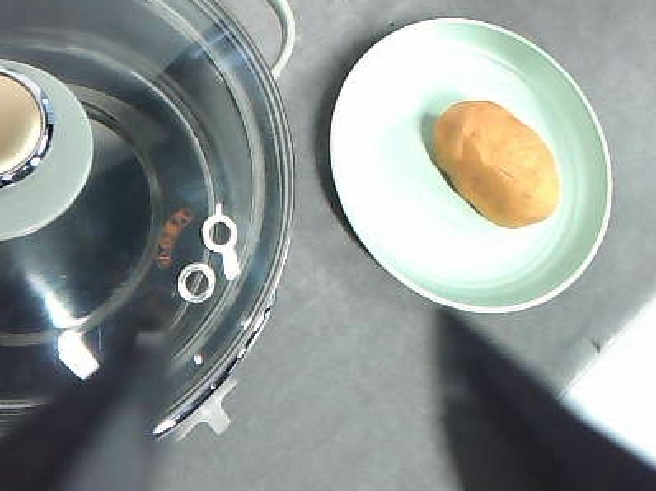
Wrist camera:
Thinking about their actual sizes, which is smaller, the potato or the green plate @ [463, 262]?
The potato.
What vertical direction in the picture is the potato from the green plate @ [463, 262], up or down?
Up.
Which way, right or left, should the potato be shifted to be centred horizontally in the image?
Left.
